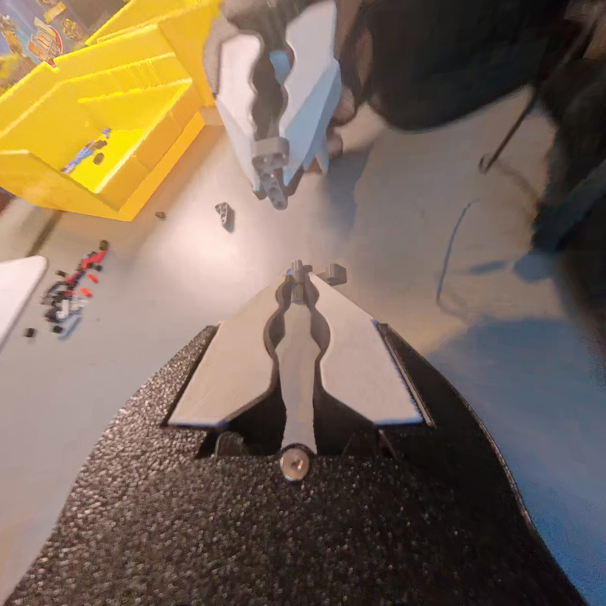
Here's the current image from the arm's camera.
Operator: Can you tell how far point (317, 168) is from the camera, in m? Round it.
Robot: 0.24 m.
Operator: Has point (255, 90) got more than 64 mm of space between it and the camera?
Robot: Yes.
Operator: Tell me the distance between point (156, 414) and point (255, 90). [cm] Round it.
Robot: 15 cm.
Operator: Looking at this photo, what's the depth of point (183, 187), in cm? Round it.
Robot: 32 cm.
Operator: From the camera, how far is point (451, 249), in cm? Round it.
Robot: 18 cm.
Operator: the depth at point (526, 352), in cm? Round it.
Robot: 14 cm.
